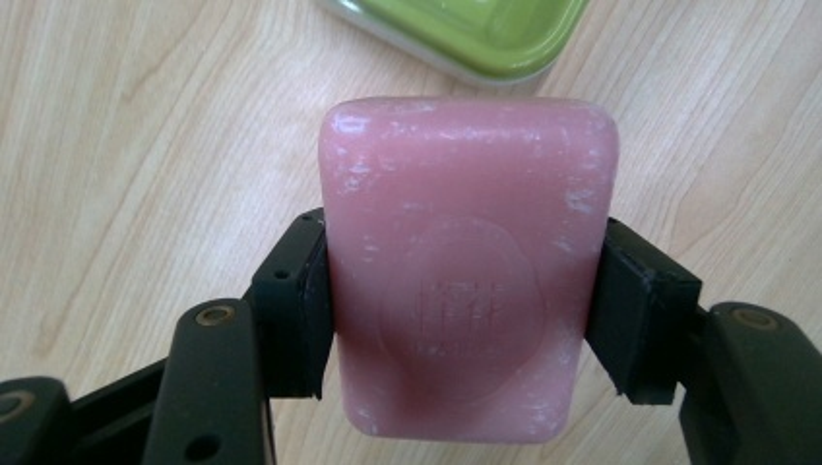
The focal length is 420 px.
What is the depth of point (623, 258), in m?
0.07
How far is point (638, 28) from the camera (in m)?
0.16
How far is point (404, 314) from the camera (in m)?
0.08
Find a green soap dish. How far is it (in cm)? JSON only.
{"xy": [495, 41], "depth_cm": 12.4}
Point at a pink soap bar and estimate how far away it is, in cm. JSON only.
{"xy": [470, 181], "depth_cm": 7.1}
